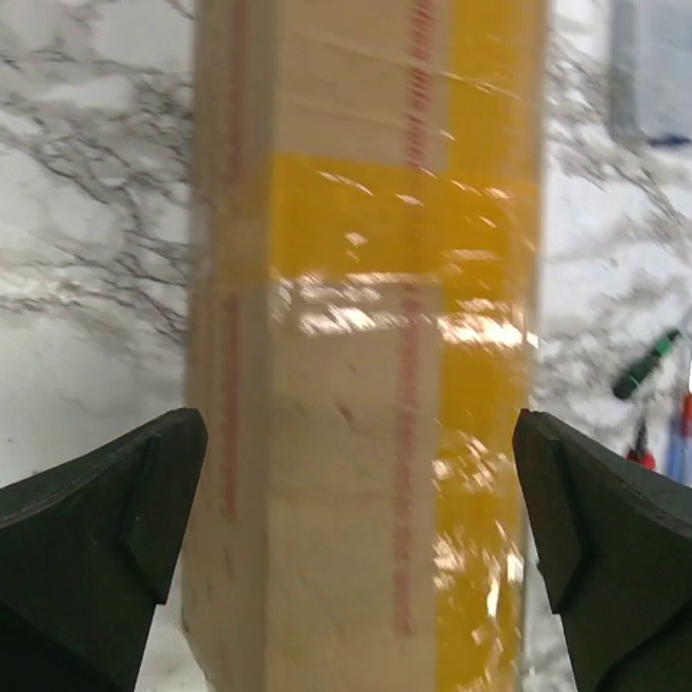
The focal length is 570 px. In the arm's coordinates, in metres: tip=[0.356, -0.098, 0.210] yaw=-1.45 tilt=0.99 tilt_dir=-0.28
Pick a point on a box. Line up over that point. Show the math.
Box: pixel (368, 154)
Going straight down, the gripper lands at: (288, 408)
Gap right in the image ≈ 0.028 m
Gap up in the image ≈ 0.090 m
Image right, in the arm's axes = (cos(yaw), sin(yaw)) = (cos(-1.45), sin(-1.45)) = (0.121, -0.993)
Image up, in the arm's axes = (-sin(yaw), cos(yaw)) = (0.993, 0.121)
Move = gap right × image right + gap up × image up = 0.028 × (0.121, -0.993) + 0.090 × (0.993, 0.121) = (0.093, -0.017) m
Goal = tip + move = (0.356, -0.098) + (0.093, -0.017) = (0.449, -0.115) m
Distance to move = √(0.093² + (-0.017)²) = 0.095 m
Lined up before the move (within 0.02 m)? 0.095 ≥ 0.02, so no
